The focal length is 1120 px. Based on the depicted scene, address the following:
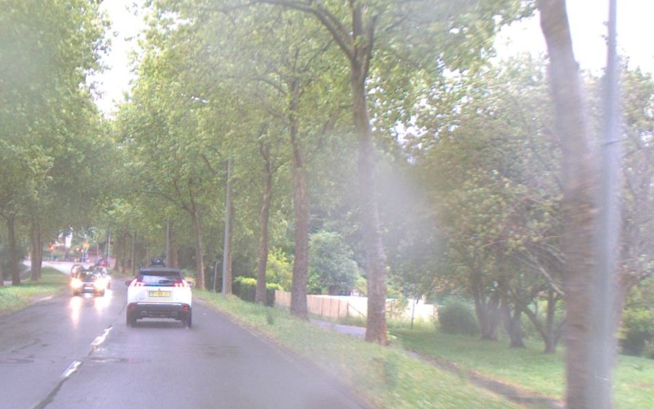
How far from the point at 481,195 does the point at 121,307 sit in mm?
12726

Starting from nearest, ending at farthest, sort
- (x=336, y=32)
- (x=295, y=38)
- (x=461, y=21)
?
(x=461, y=21) < (x=336, y=32) < (x=295, y=38)

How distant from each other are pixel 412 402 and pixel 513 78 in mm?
34077

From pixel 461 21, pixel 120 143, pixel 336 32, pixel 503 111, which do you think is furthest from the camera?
pixel 120 143

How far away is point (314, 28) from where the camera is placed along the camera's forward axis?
27.6 metres

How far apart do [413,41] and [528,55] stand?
19.4m

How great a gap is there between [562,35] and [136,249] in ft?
58.9

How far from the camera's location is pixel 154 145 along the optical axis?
212 ft

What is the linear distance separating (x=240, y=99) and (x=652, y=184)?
14.5 metres

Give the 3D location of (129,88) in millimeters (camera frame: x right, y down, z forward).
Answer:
(-11727, -6588, 65923)

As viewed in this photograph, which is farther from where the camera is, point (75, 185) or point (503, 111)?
point (75, 185)

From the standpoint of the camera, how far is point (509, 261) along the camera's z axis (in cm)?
3909

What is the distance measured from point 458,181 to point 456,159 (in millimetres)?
1476

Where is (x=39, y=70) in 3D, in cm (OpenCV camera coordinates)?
(-847, -377, 3254)

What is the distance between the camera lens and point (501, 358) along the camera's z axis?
135 feet

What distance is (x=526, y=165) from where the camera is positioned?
40213 millimetres

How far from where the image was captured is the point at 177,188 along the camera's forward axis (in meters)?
78.9

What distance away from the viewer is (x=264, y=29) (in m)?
33.8

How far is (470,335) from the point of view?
5548cm

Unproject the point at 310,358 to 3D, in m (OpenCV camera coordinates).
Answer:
(-0.29, 2.56, 19.53)

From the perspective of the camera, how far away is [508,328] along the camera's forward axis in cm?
4679

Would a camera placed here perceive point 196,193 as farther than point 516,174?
Yes
